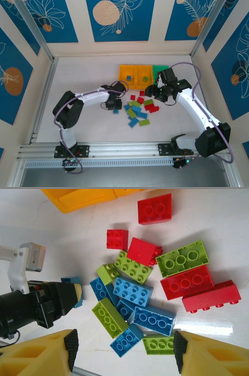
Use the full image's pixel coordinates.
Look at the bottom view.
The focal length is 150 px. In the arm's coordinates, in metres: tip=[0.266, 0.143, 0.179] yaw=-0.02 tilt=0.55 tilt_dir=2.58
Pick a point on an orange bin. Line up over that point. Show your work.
Orange bin: pixel (83, 196)
Spot straight below the gripper: (172, 288)
Gap right in the image ≈ -0.144 m
Gap up in the image ≈ 0.138 m
Image right, in the arm's axes = (cos(yaw), sin(yaw)) = (cos(-0.02), sin(-0.02)) = (1.000, -0.020)
Image up, in the arm's axes = (-sin(yaw), cos(yaw)) = (0.020, 1.000)
Move = gap right × image right + gap up × image up = -0.144 × (1.000, -0.020) + 0.138 × (0.020, 1.000) = (-0.141, 0.141) m
Target = tip + move = (0.266, 0.143) + (-0.141, 0.141) = (0.125, 0.284) m
Distance to move = √((-0.141)² + 0.141²) = 0.199 m
Lined up before moving (within 0.02 m)? 0.199 ≥ 0.02, so no
